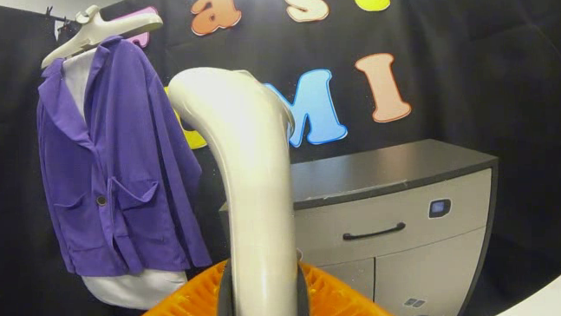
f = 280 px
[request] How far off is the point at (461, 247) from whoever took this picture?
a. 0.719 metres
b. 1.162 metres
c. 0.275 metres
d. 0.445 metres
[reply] d
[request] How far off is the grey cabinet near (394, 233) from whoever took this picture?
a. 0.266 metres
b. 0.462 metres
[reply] b
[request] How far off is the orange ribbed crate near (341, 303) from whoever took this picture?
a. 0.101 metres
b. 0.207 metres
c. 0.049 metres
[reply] a
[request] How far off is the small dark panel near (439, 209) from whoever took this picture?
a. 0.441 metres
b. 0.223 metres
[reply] a
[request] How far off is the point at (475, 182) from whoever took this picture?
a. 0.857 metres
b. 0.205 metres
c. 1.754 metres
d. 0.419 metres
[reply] d
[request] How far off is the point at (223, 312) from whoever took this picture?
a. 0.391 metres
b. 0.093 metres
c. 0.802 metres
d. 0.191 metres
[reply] b
